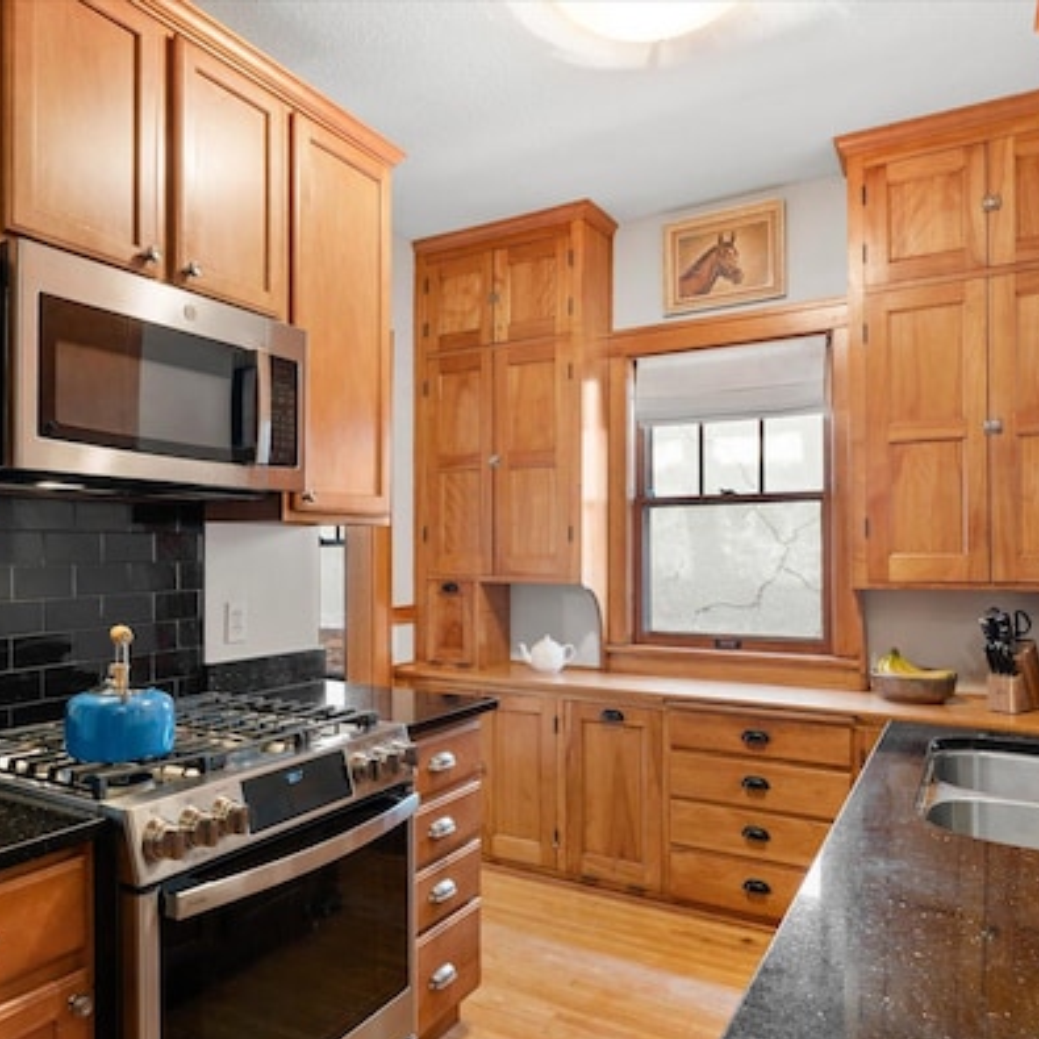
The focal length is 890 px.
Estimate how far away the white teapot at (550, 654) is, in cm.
392.2
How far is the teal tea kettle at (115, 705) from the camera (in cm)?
162.9
